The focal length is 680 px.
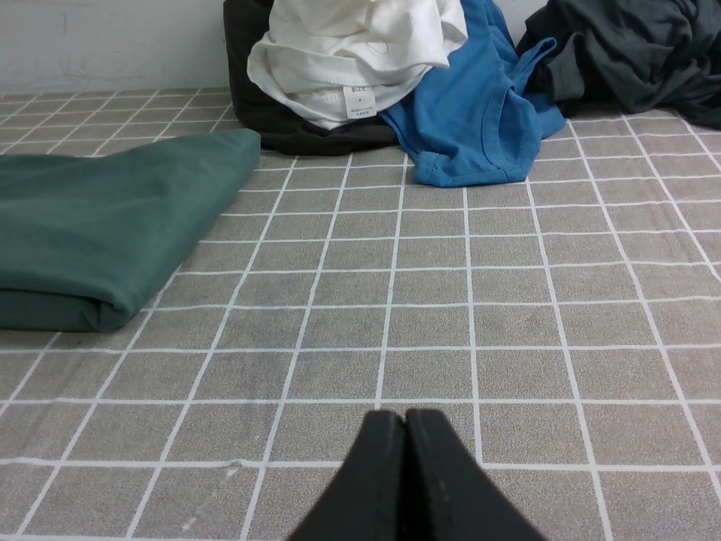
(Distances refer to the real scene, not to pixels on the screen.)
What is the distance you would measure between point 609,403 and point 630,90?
30.7 centimetres

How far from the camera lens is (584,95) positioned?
1.768 ft

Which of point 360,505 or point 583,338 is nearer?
point 360,505

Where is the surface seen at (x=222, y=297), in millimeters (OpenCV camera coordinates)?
(-84, 17, 417)

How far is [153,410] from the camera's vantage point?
0.340 metres

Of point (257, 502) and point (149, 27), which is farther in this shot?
point (149, 27)

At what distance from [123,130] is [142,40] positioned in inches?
4.57

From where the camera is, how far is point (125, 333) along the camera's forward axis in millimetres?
396

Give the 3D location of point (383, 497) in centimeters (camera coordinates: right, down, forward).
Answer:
(0.3, 2.8, 8.5)

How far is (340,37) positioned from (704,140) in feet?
0.940

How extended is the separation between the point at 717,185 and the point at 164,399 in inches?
14.85

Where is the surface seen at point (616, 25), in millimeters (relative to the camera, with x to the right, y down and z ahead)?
(194, -185, 516)

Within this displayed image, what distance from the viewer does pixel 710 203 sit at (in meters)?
0.443

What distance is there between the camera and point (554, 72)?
516 mm

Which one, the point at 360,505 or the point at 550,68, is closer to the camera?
the point at 360,505

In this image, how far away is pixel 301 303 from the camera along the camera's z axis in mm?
407

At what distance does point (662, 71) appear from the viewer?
20.94 inches

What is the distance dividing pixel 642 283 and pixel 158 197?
0.999 feet

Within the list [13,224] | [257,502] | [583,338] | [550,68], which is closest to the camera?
[257,502]

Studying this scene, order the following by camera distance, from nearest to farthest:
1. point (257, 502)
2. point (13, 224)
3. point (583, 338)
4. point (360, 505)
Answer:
point (360, 505) < point (257, 502) < point (583, 338) < point (13, 224)

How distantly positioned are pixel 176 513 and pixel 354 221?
24.9cm

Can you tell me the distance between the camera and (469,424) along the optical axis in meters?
0.317

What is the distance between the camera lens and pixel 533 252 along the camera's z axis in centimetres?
42.8
